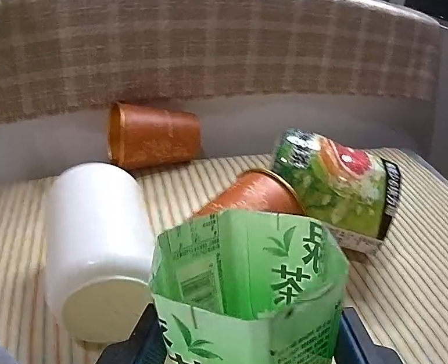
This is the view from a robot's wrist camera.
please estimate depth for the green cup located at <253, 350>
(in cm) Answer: 8.2
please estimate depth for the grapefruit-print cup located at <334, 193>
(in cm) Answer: 24.4
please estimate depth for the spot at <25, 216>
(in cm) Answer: 29.2
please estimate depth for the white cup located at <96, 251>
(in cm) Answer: 16.9
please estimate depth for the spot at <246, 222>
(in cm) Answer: 12.2
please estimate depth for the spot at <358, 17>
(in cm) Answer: 38.8
